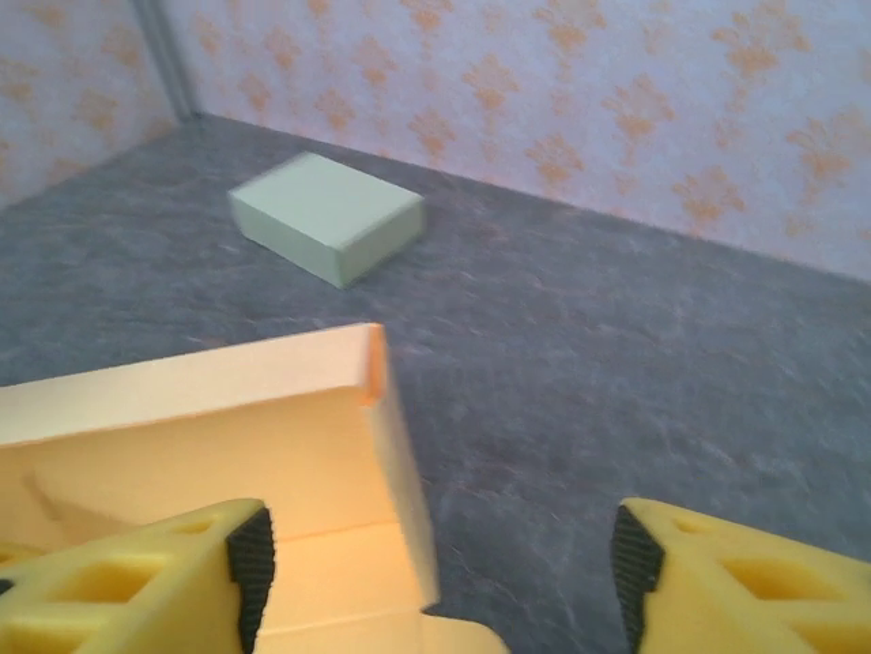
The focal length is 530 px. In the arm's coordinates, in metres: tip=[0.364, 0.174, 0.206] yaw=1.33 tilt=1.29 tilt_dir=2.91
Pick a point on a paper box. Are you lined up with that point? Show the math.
Paper box: pixel (234, 425)
Where the gripper would land if it went straight down: below the picture
Gap right in the picture ≈ -0.070 m
Gap up in the picture ≈ 0.059 m
Picture right, in the arm's axes = (cos(yaw), sin(yaw)) = (cos(1.33), sin(1.33)) = (0.238, 0.971)
Picture up, in the arm's axes = (-sin(yaw), cos(yaw)) = (-0.971, 0.238)
Move = gap right * picture right + gap up * picture up = -0.070 * (0.238, 0.971) + 0.059 * (-0.971, 0.238) = (-0.074, -0.054) m
New position = tip + move = (0.364, 0.174) + (-0.074, -0.054) = (0.290, 0.120) m
Distance to move = sqrt((-0.074)^2 + (-0.054)^2) = 0.092 m
Lined up (within 0.02 m)? 0.092 >= 0.02, so no
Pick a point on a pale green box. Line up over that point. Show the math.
Pale green box: pixel (334, 218)
Where the gripper would land if it went straight down: below the picture
Gap right in the picture ≈ -0.098 m
Gap up in the picture ≈ 0.348 m
Picture right, in the arm's axes = (cos(yaw), sin(yaw)) = (cos(1.33), sin(1.33)) = (0.238, 0.971)
Picture up, in the arm's axes = (-sin(yaw), cos(yaw)) = (-0.971, 0.238)
Move = gap right * picture right + gap up * picture up = -0.098 * (0.238, 0.971) + 0.348 * (-0.971, 0.238) = (-0.361, -0.012) m
New position = tip + move = (0.364, 0.174) + (-0.361, -0.012) = (0.003, 0.162) m
Distance to move = sqrt((-0.361)^2 + (-0.012)^2) = 0.361 m
Lined up to begin with (within 0.02 m)? 0.361 >= 0.02, so no
